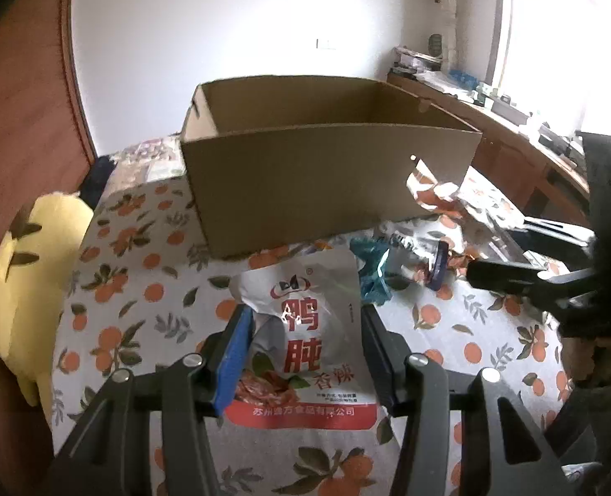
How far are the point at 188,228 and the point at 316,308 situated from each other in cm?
20.2

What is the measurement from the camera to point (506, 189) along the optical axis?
1090 mm

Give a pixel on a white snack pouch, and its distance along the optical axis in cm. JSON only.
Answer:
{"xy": [312, 344], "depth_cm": 10.7}

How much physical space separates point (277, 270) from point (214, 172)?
8.9 centimetres

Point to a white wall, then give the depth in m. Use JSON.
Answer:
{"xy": [225, 33], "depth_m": 1.222}

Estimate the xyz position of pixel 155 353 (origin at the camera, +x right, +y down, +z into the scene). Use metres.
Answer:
(-0.117, 0.083, 0.163)

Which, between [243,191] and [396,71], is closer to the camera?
[243,191]

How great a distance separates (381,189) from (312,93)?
23.0 cm

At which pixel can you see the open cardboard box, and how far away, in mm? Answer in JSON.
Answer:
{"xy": [329, 170], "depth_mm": 196}

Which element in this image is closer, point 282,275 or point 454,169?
point 282,275

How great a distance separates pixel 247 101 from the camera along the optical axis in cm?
33.0

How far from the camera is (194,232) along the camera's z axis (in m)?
0.26

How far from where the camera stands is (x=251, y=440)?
0.13 meters

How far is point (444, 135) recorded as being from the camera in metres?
0.20

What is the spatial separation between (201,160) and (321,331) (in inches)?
5.12

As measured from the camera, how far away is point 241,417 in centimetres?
8.7

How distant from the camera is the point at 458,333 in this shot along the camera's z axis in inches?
7.45

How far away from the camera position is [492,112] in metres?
1.18

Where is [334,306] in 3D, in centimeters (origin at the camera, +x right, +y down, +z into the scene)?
(1.4, 2.8, 11.9)

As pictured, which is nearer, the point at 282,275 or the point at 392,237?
the point at 282,275
